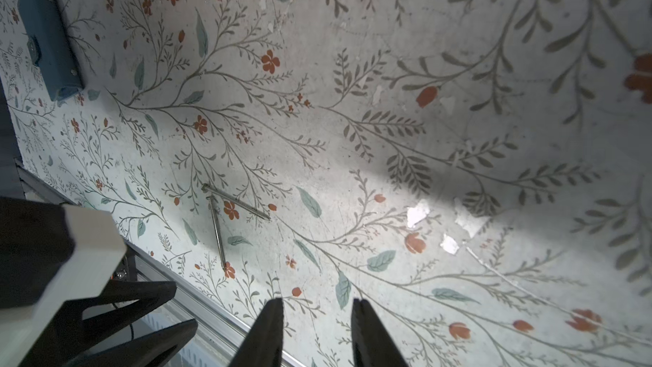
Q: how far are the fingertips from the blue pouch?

~38cm

